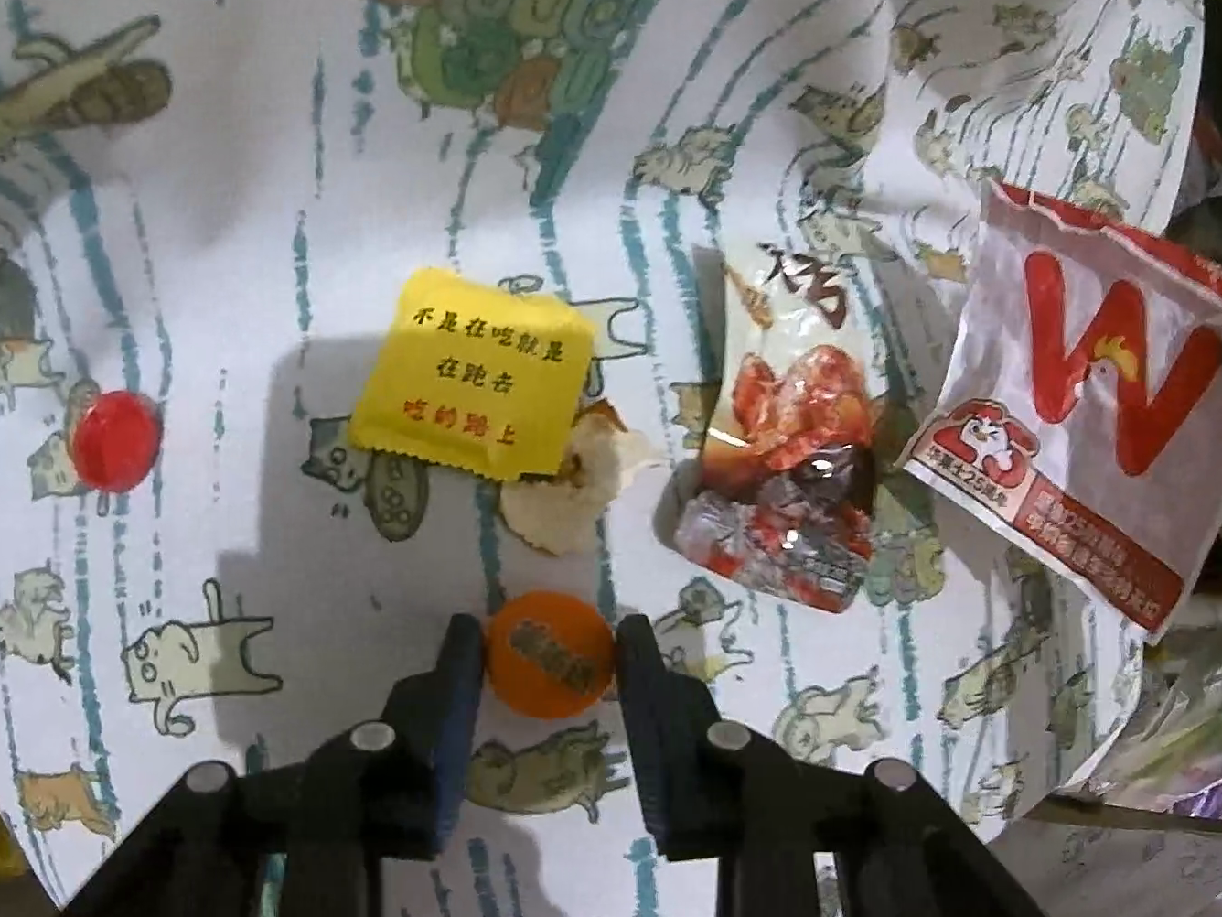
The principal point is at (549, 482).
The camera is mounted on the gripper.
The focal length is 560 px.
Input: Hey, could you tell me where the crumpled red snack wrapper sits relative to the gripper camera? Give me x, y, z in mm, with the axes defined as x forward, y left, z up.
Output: (156, -72, 9)
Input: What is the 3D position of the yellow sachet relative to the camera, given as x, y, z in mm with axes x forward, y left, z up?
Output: (147, 19, 27)
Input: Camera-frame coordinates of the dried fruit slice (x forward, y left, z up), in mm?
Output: (150, -4, -4)
